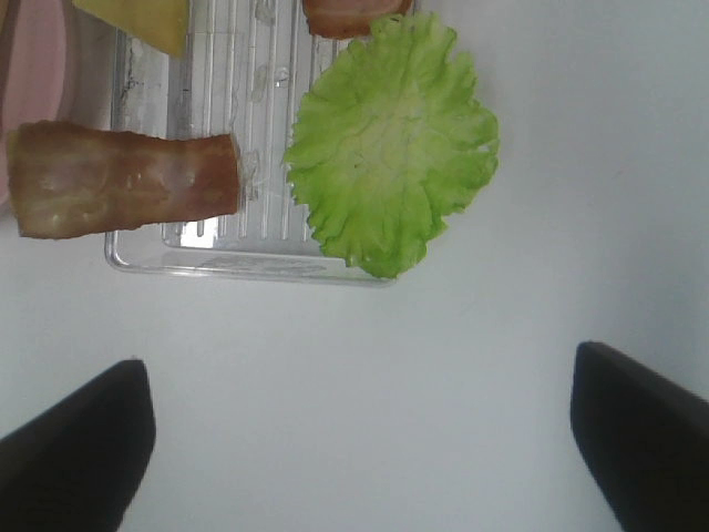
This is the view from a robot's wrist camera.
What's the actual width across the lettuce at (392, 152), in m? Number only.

0.113

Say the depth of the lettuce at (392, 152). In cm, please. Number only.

24.6

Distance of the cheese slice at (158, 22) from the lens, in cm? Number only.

26.6

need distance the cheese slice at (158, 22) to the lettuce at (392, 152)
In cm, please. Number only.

12.9

